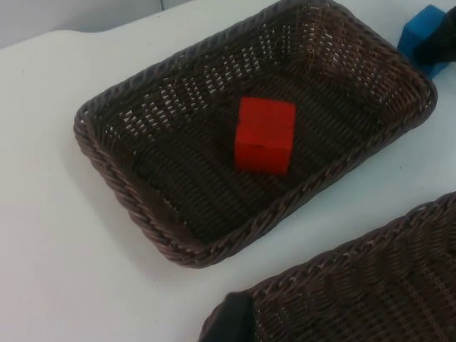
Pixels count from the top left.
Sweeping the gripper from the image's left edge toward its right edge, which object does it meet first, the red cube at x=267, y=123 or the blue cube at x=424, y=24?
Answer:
the red cube
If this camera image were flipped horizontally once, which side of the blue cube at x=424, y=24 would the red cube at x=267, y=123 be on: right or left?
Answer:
right
